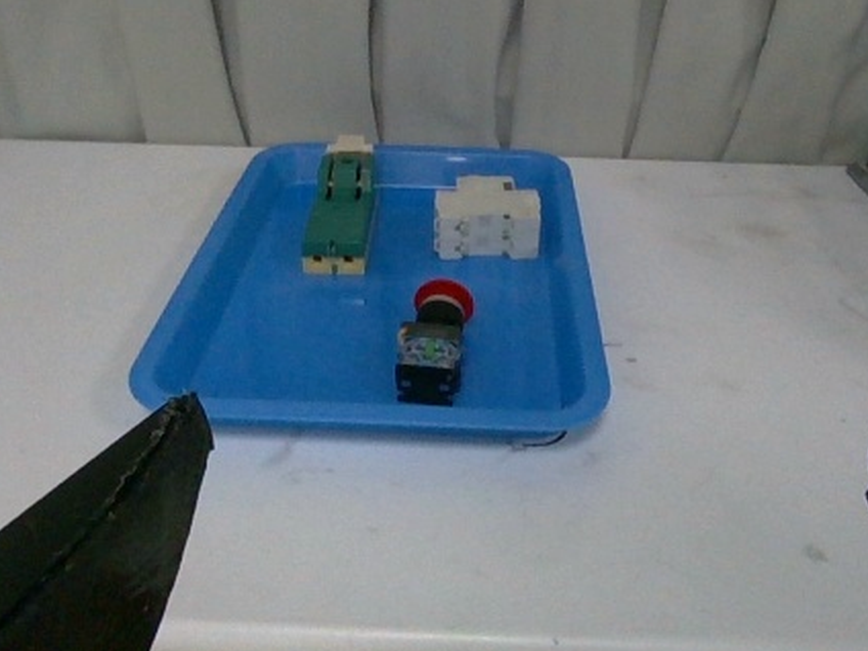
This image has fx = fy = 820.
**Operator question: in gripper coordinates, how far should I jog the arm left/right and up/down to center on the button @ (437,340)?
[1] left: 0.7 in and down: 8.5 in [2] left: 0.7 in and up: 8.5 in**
[1]

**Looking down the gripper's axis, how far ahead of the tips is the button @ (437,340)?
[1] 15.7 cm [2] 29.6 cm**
[2]

